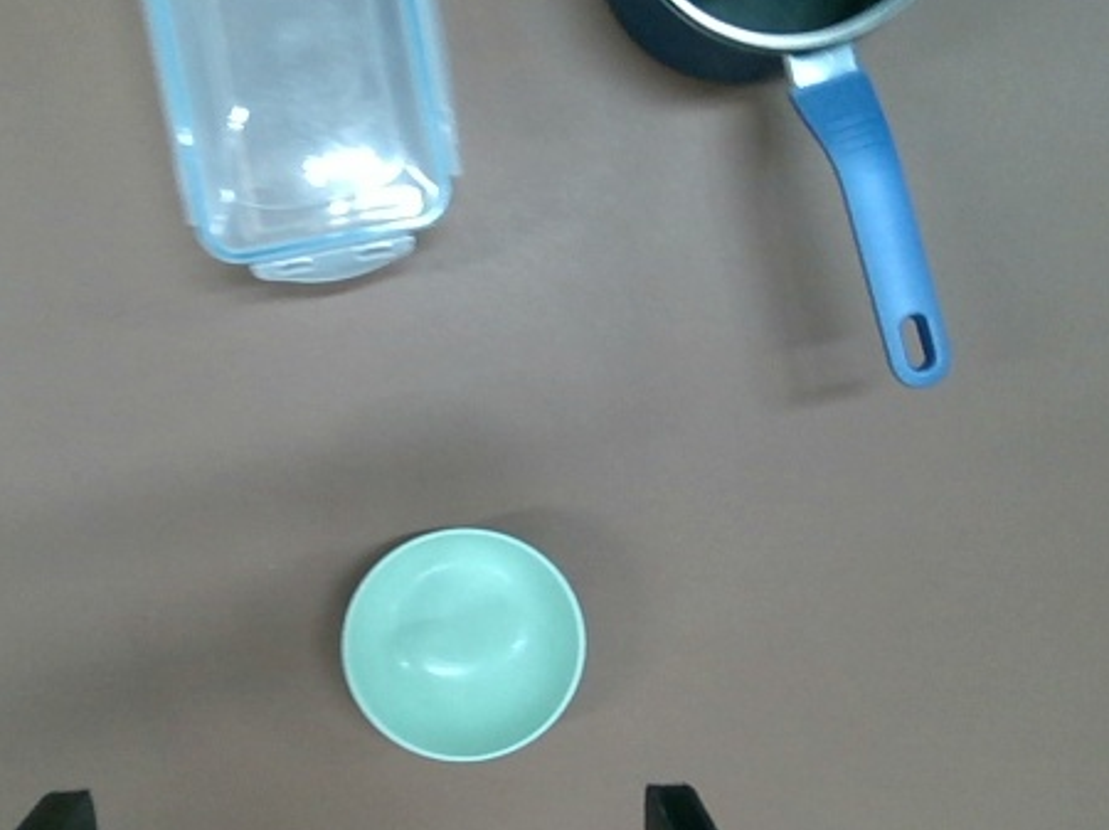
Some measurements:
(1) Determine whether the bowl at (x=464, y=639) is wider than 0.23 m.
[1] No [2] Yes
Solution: 1
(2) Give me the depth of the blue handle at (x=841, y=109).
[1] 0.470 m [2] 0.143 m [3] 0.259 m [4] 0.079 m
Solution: 1
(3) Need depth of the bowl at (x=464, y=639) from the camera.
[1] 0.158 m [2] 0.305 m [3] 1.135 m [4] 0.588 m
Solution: 4
